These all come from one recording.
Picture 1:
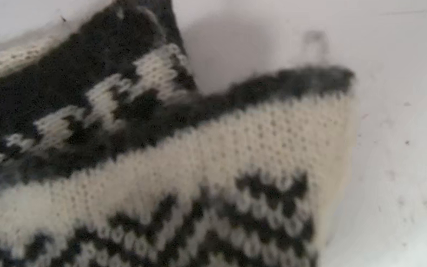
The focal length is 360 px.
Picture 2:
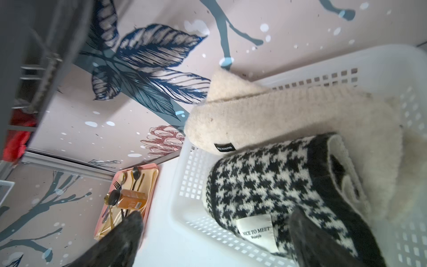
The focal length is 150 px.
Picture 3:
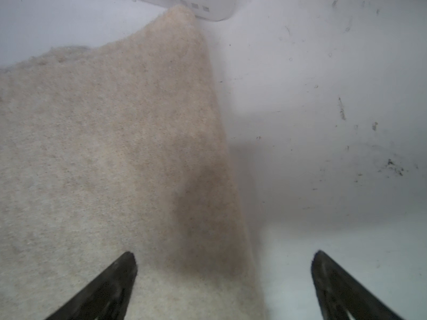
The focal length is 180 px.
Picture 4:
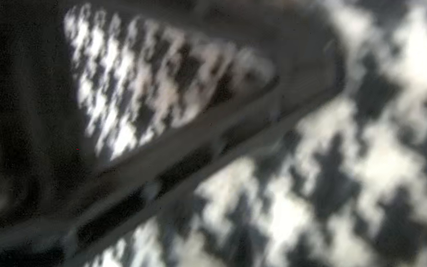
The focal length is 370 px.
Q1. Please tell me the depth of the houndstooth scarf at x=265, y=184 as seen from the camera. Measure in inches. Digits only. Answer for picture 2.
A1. 7.5

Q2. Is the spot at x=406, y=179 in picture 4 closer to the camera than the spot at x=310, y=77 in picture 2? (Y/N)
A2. Y.

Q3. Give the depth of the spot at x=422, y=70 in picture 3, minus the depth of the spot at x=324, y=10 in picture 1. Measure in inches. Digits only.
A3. 1.8

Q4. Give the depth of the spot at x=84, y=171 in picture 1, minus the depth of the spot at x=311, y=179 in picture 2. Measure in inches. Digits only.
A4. -1.2

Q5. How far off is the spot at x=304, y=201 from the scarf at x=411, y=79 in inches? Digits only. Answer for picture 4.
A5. 1.6

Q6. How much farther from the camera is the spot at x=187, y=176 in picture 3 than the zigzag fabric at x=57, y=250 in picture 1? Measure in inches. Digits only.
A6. 1.4

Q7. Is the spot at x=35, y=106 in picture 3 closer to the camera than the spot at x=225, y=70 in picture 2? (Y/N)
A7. Y.

